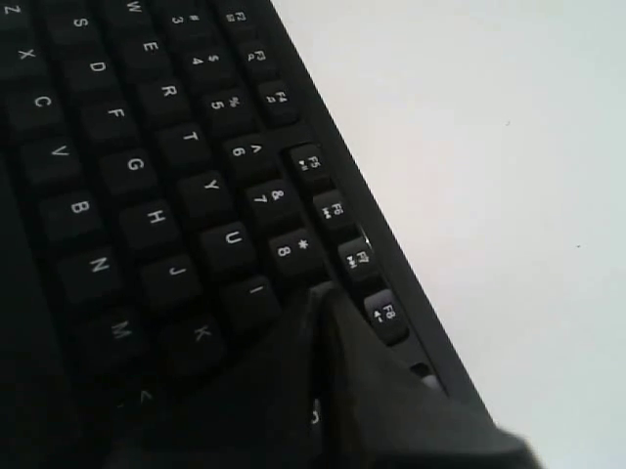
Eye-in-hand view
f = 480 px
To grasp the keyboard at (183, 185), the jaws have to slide left.
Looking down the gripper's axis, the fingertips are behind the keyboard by 1.8 in.
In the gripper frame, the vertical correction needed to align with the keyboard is 1.1 in up.
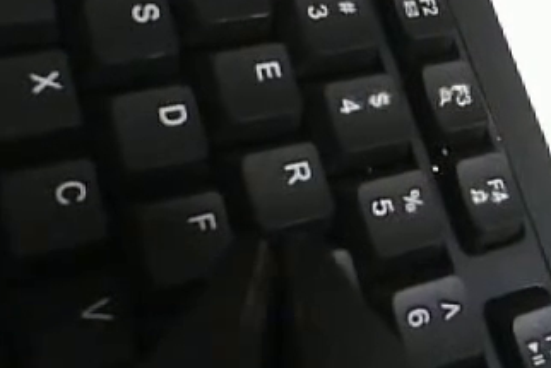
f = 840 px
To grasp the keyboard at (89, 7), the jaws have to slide left.
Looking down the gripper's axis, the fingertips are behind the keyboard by 1.6 in.
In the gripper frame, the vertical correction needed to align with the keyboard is 1.5 in up.
